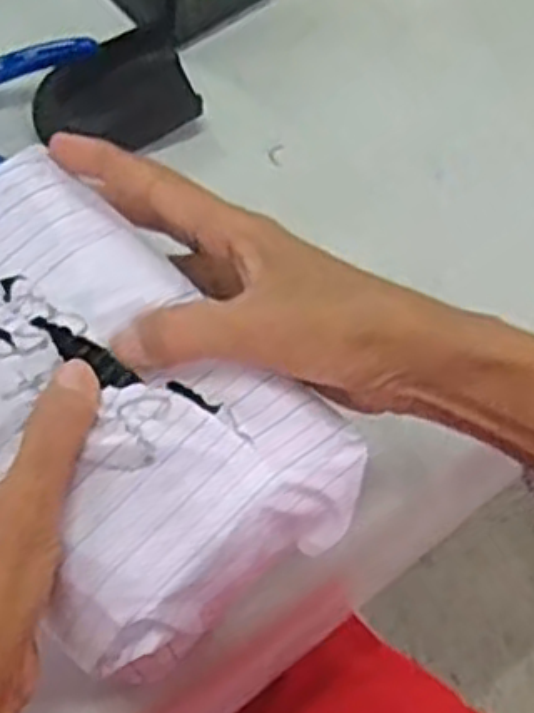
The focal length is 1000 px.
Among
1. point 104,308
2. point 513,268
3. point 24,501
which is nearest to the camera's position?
point 24,501

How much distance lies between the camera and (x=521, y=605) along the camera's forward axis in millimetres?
1235

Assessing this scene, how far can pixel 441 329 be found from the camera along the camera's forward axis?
0.360 m

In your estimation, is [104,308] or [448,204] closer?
[104,308]

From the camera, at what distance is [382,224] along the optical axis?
1.708 ft

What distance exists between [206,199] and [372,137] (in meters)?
0.185

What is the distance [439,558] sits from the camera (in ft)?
4.069

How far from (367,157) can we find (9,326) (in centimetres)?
24.8

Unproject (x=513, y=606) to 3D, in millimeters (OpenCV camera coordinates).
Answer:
(292, 301, 1235)

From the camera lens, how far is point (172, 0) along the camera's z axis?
541 millimetres

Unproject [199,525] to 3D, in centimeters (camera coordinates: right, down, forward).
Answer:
(-2.3, 5.7, 33.5)

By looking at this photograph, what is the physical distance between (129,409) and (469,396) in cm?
12.0

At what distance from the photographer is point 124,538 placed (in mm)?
330

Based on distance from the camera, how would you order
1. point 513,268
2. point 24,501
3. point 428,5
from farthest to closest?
point 428,5 → point 513,268 → point 24,501

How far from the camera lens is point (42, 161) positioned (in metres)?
0.388

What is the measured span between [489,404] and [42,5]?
36.2 cm

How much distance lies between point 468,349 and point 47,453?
0.486ft

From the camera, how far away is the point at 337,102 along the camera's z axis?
0.551 metres

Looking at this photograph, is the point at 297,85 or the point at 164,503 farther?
the point at 297,85

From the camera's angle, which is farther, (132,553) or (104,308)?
(104,308)

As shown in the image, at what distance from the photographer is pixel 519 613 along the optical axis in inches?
48.53

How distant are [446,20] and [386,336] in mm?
294

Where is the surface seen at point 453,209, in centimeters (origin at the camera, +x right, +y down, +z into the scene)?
(9.1, -7.2, 52.2)
